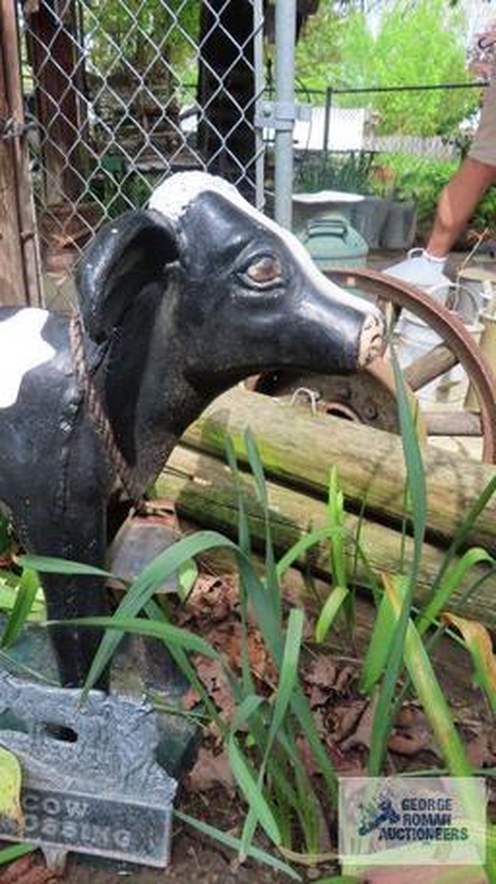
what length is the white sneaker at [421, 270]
0.26 meters
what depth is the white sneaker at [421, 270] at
4.86 meters
